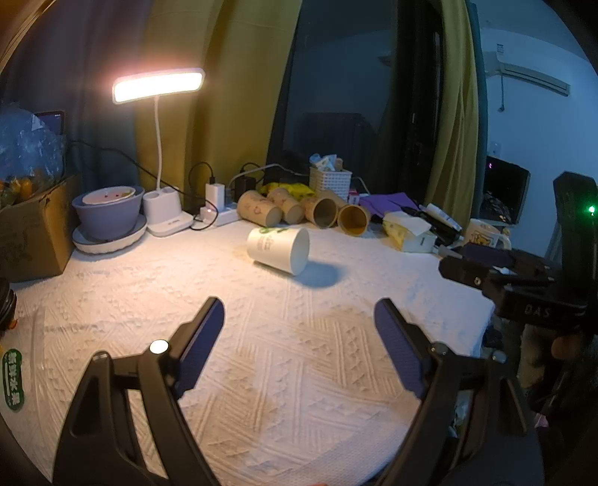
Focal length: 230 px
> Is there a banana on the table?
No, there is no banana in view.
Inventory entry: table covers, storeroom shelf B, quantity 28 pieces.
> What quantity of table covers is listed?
28 pieces
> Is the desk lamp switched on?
Yes, the desk lamp is glowing.
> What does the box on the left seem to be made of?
It seems to be made of cardboard.
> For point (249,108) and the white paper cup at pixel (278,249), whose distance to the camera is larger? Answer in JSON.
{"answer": "point (249,108)"}
